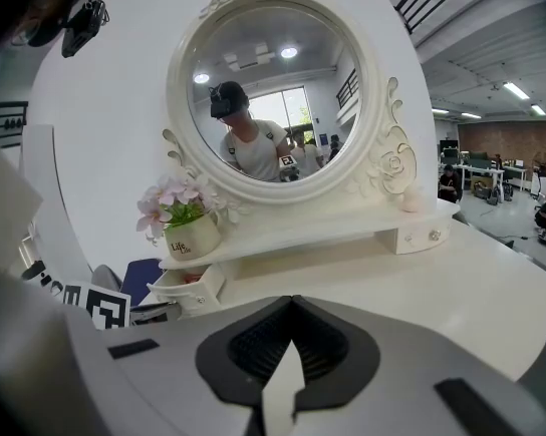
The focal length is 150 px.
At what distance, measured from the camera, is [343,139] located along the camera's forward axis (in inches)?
13.22

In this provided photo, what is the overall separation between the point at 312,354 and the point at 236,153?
1.334 feet

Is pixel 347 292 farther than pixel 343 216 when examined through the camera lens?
No

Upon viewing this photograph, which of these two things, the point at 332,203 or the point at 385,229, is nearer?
the point at 385,229

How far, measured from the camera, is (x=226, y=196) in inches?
15.08

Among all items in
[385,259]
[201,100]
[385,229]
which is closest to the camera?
[385,229]

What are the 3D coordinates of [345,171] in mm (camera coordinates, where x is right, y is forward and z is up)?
(166, 318, 109)

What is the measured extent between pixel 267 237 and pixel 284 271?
91mm

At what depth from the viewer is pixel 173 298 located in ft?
0.825

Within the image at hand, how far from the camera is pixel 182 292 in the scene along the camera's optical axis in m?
0.247

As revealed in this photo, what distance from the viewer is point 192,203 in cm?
30.0

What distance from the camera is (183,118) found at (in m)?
0.325

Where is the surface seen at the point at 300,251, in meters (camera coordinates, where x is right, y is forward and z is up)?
(0.074, 0.398, -0.090)

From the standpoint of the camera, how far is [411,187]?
0.238 m

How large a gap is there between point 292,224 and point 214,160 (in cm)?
24.9

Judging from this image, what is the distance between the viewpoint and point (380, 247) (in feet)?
1.019

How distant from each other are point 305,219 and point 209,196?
22.6 cm

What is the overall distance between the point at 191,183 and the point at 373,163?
15.83 inches

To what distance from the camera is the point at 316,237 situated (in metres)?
0.273

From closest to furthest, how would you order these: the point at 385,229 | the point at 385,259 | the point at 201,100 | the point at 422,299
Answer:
the point at 422,299 < the point at 385,229 < the point at 385,259 < the point at 201,100

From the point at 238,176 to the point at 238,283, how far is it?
0.832 feet

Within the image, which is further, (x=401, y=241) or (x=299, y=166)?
(x=299, y=166)

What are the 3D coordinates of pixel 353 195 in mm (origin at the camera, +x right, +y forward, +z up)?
(200, 343, 57)
